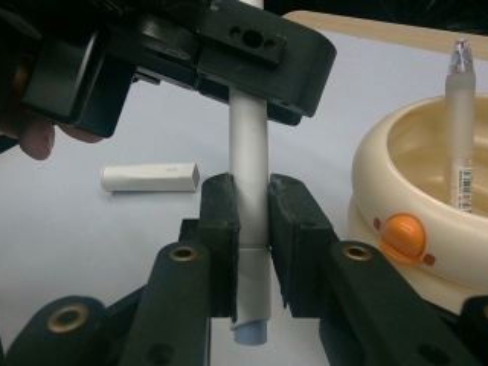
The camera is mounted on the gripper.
**Question:** Please work out how wide the white cap is. A rough figure will do.
**Answer:** roughly 23 mm

**Question:** Is the white cap farther from the camera than the cream holder, or is it the other way around?
**Answer:** the white cap

**Question:** Guess the length of the white cap. A rough figure will do.
**Answer:** roughly 90 mm

